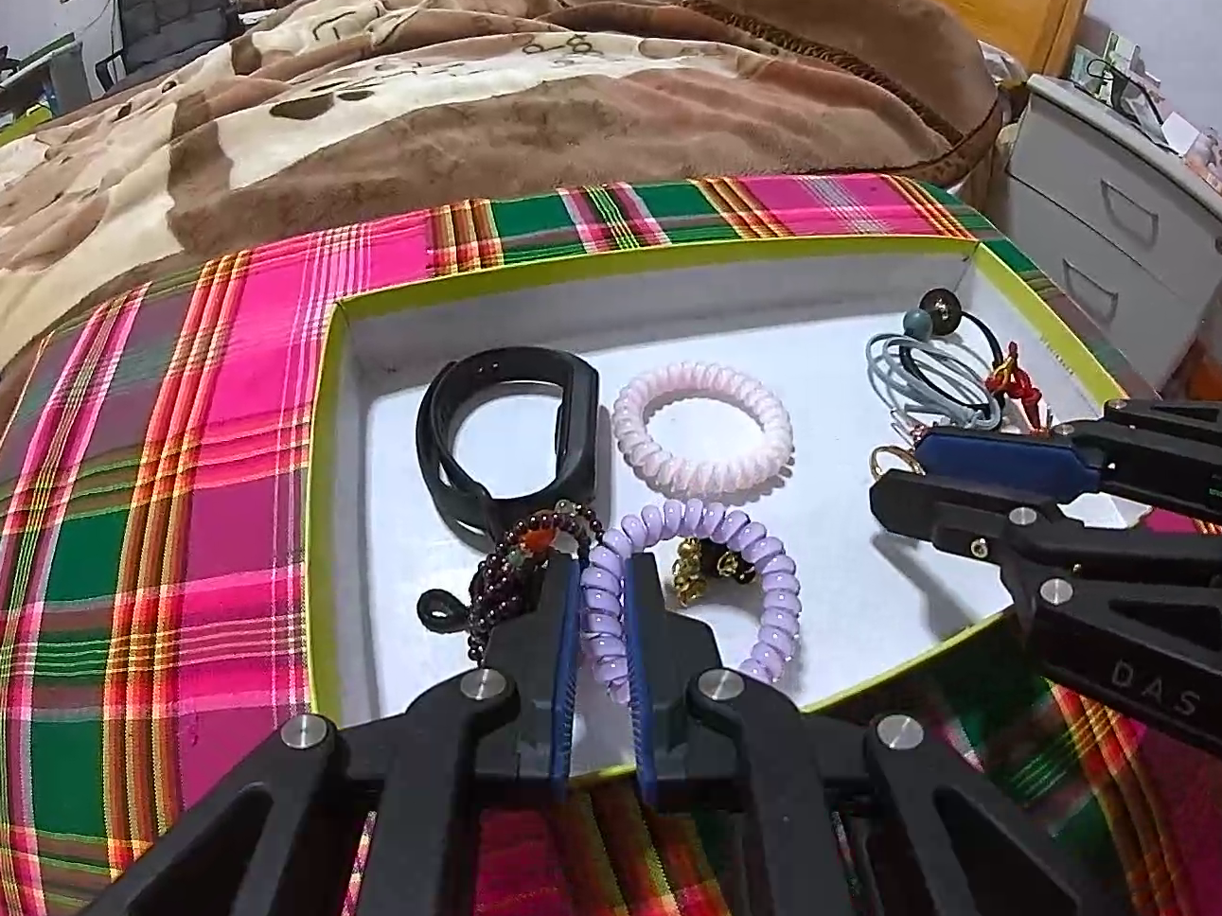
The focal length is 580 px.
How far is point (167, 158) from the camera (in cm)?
46.1
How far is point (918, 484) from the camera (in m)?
0.14
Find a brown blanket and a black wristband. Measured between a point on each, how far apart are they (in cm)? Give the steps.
Brown blanket: pixel (419, 80), depth ≈ 58.2 cm
Black wristband: pixel (461, 500), depth ≈ 15.0 cm
Difference in the image plane ≈ 46.2 cm
Depth difference = 58.2 - 15.0 = 43.2 cm
Total distance = √(difference in the image plane² + depth difference²) = √(46.2² + 43.2²) = 63.3 cm
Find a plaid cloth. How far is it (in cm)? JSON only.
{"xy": [162, 431], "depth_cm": 17.7}
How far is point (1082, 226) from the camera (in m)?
0.59
